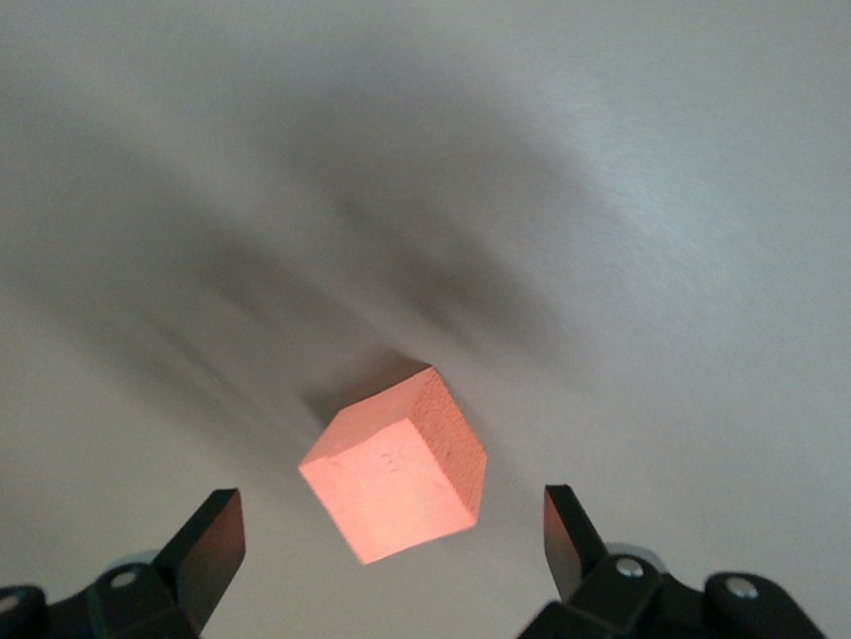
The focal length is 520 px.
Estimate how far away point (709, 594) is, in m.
0.101
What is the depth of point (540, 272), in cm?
25.9
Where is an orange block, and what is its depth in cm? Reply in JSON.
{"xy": [394, 469], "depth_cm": 22.6}
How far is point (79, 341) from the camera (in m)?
0.319
